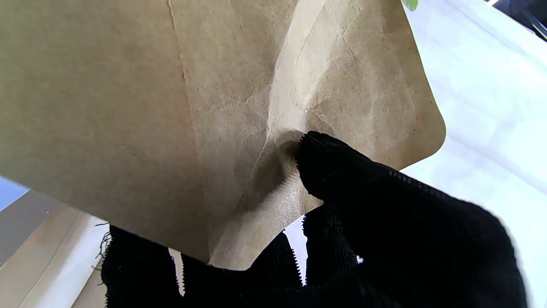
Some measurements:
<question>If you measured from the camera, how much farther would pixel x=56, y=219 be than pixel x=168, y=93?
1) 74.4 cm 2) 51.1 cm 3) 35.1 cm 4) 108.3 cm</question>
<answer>3)</answer>
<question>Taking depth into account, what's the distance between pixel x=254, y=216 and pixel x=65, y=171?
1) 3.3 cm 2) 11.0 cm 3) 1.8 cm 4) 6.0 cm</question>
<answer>4)</answer>
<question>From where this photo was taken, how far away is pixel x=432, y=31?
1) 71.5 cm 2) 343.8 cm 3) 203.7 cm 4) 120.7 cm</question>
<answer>1)</answer>
